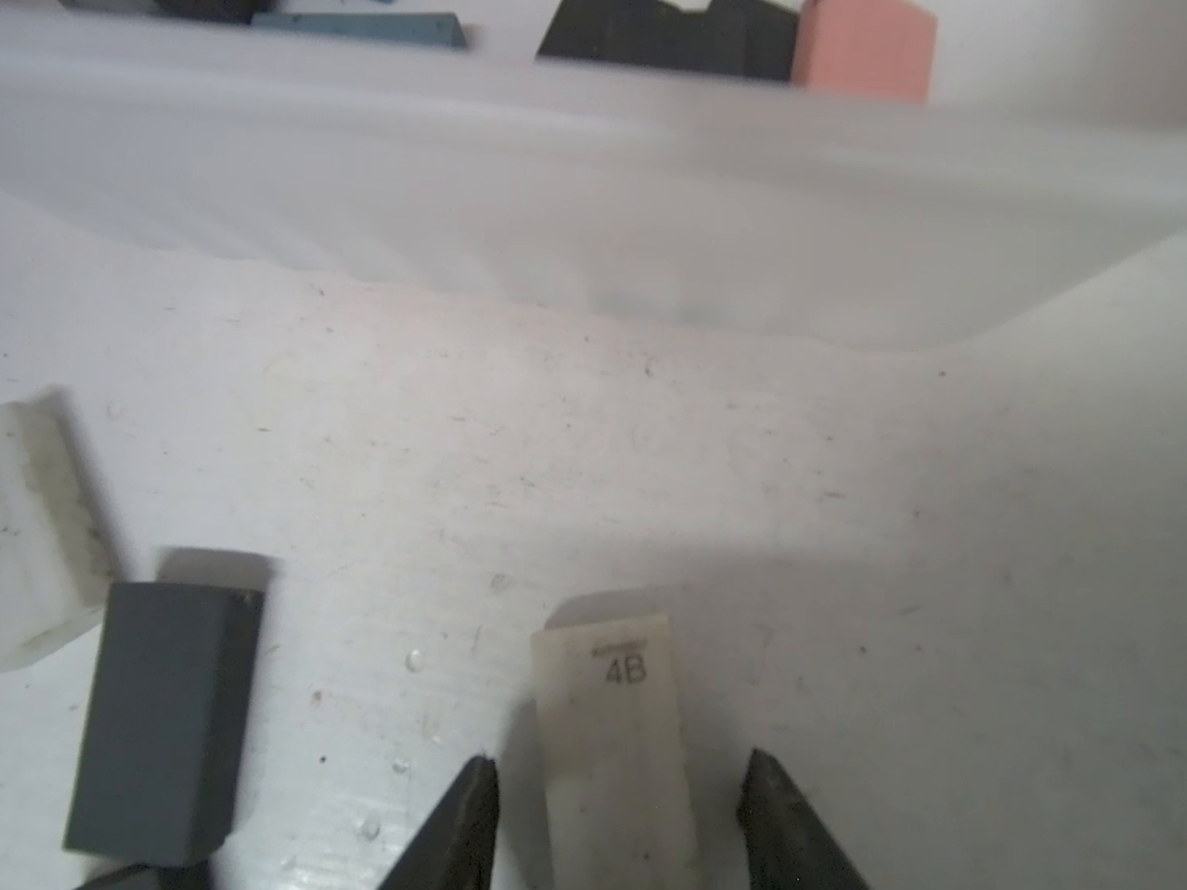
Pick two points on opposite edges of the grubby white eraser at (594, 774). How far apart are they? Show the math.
Physical span ≈ 2.4 cm
Edge pixels: (545, 780), (684, 765)
Span in pixels = √((684 − 545)² + (780 − 765)²) = 140 px
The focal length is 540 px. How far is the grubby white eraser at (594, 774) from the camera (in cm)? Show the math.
Distance from the camera = focal length × physical span ÷ span in pixels = 540 × 2.4 ÷ 140 = 9.3 cm
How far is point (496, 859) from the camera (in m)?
0.10
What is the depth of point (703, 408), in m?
0.11
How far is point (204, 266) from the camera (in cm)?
11.9
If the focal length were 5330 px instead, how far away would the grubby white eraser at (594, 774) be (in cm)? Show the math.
Distance from the camera = focal length × physical span ÷ span in pixels = 5330 × 2.4 ÷ 140 = 91.4 cm
